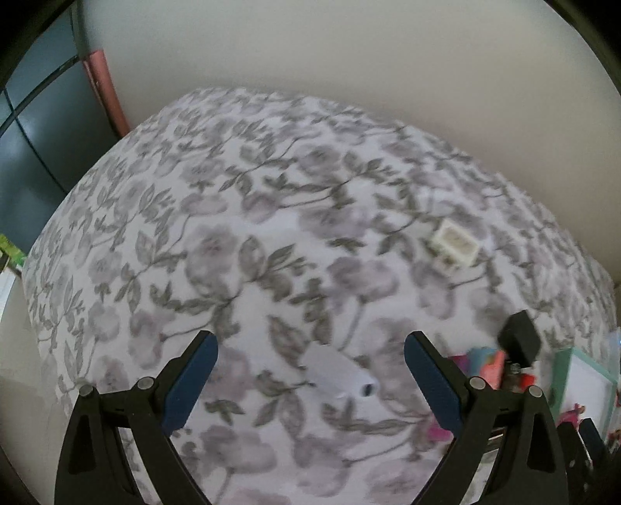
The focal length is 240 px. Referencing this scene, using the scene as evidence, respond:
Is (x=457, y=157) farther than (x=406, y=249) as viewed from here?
Yes

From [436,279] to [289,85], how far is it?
1.621ft

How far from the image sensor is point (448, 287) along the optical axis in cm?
21.6

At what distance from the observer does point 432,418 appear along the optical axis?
6.27 inches

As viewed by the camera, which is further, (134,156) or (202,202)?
(134,156)

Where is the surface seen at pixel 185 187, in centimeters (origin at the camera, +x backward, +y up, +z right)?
(-28.5, 11.0, -17.1)

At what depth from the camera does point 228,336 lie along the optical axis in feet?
0.65

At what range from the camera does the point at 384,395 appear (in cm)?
17.3

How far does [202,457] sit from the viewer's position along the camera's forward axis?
0.14 m

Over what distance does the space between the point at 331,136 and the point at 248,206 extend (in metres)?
0.18

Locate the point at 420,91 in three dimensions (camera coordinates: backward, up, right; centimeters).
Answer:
(-30.9, 31.4, 20.0)

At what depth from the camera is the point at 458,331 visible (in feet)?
0.64

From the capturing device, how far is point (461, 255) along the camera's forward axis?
207 millimetres

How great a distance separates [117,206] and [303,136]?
1.049 ft

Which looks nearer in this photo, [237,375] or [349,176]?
[237,375]

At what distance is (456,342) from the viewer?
0.19m

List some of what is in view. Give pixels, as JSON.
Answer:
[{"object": "small white block", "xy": [344, 375]}]

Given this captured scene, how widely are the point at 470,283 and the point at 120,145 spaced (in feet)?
2.35
